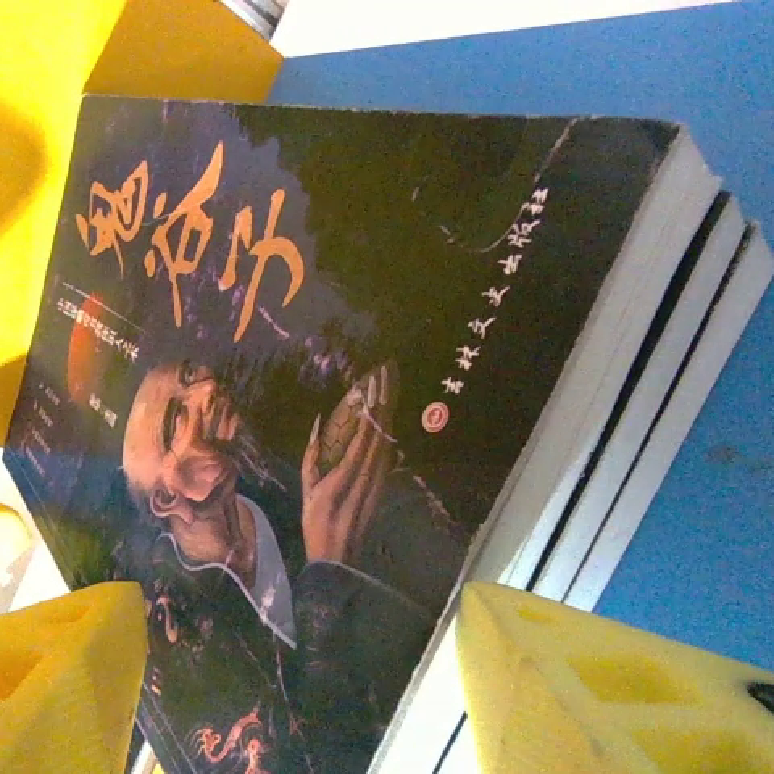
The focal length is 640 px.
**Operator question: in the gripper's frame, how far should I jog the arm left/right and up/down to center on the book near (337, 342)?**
Right by 0.2 in and up by 1.1 in

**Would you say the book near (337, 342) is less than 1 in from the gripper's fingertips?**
No

